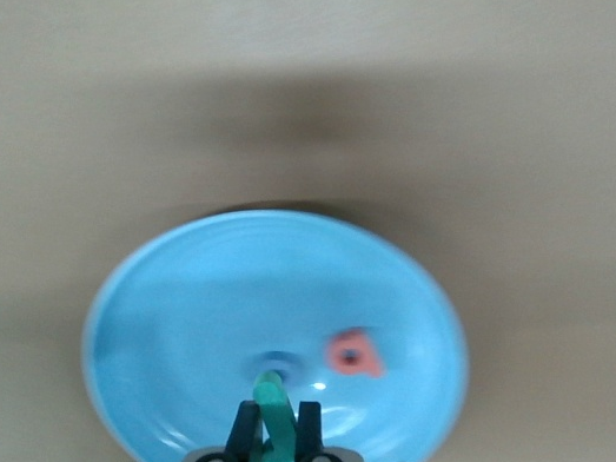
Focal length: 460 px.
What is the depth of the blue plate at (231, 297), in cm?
22.9
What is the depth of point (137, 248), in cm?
23.2
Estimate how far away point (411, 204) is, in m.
0.22
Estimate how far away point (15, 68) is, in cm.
19.7
